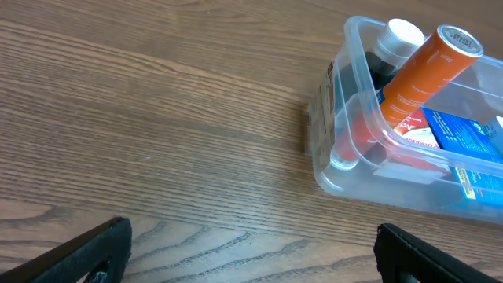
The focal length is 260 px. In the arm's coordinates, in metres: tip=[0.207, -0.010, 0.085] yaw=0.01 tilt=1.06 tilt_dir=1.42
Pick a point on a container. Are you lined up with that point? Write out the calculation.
Container: pixel (380, 180)
Where the gripper would land, going straight down: (211, 266)
Error right in the picture ~ 0.115 m
Error up in the picture ~ 0.057 m
Picture right, in the arm's axes = (cos(yaw), sin(yaw)) = (cos(0.01), sin(0.01)) = (1.000, 0.010)
Picture up, in the arm's axes = (-sin(yaw), cos(yaw)) = (-0.010, 1.000)
Move = error right * picture right + error up * picture up = 0.115 * (1.000, 0.010) + 0.057 * (-0.010, 1.000) = (0.114, 0.058) m
New position = tip + move = (0.207, -0.010) + (0.114, 0.058) = (0.321, 0.048) m
Distance to move = sqrt(0.114**2 + 0.058**2) = 0.128 m
Lined up (within 0.02 m)? 0.128 >= 0.02, so no
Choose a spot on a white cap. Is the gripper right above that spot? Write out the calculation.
White cap: pixel (401, 39)
Where the gripper would land, going straight down: (211, 266)
Error right in the picture ~ 0.105 m
Error up in the picture ~ 0.136 m
Picture right, in the arm's axes = (cos(yaw), sin(yaw)) = (cos(0.01), sin(0.01)) = (1.000, 0.010)
Picture up, in the arm's axes = (-sin(yaw), cos(yaw)) = (-0.010, 1.000)
Move = error right * picture right + error up * picture up = 0.105 * (1.000, 0.010) + 0.136 * (-0.010, 1.000) = (0.104, 0.137) m
New position = tip + move = (0.207, -0.010) + (0.104, 0.137) = (0.311, 0.127) m
Distance to move = sqrt(0.104**2 + 0.137**2) = 0.172 m
Lined up (within 0.02 m)? 0.172 >= 0.02, so no
